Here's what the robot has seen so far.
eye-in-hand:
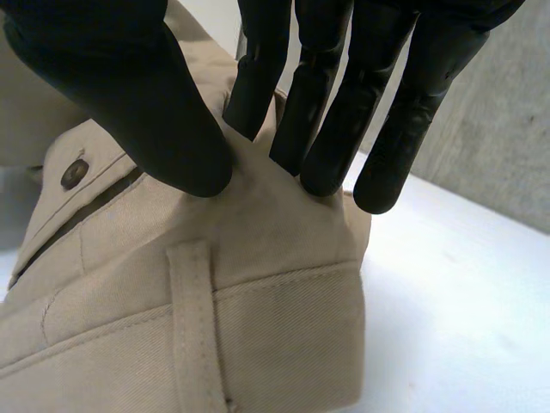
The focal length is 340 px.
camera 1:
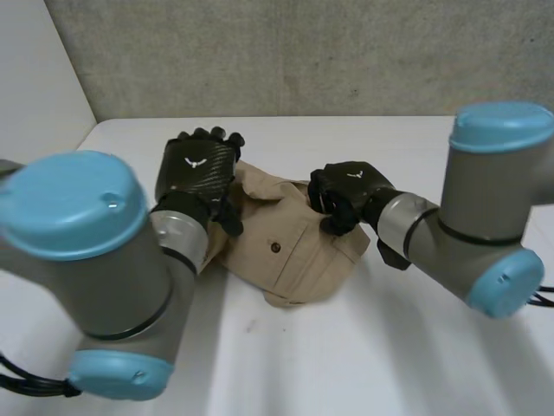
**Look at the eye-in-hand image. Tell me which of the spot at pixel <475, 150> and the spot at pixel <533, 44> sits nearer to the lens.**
The spot at pixel <533, 44> is the nearer one.

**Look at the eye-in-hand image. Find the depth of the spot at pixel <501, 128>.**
Around 53.5 cm.

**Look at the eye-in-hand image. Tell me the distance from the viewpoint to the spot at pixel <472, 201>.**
Maybe 56.1 cm.

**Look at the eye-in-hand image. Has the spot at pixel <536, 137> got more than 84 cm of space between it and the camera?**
Nope

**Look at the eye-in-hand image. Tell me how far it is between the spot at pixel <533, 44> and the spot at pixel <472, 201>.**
Somewhere around 24.4 cm.

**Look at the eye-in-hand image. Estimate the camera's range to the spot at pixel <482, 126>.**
That's 55.1 cm.

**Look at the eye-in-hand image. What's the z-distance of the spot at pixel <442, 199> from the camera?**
Its depth is about 54.4 cm.

